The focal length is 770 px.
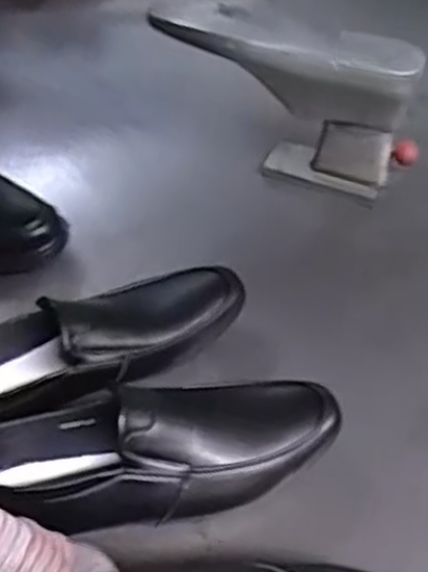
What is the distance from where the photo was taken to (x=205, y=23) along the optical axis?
0.784m

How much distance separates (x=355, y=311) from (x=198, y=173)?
0.254 metres

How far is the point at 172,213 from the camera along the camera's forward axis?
889 millimetres

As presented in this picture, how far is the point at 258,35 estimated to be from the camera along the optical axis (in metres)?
0.769

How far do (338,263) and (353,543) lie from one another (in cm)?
37.3

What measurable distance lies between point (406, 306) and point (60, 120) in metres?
0.505

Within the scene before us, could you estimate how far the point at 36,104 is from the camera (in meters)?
1.042

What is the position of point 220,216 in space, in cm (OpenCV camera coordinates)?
(0.8, -7.9, 89.1)

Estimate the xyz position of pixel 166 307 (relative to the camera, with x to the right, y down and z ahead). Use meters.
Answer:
(-0.042, 0.019, 0.701)

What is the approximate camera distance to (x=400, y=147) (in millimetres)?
833

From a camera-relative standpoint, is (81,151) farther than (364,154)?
Yes

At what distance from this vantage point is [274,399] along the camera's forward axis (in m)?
0.627

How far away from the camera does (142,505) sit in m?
0.590

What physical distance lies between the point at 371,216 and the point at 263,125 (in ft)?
0.566

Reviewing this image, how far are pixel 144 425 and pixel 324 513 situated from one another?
163 mm

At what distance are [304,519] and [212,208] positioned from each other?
0.428m

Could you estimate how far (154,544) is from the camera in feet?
1.954

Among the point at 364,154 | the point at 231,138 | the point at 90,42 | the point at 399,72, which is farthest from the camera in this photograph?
the point at 90,42

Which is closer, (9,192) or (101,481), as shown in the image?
(101,481)

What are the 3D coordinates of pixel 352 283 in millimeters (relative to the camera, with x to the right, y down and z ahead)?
(160, -3, 886)

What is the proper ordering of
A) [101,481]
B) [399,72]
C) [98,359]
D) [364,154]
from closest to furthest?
[101,481], [98,359], [399,72], [364,154]

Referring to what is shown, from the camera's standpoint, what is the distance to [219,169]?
0.955 meters

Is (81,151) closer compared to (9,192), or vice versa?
(9,192)
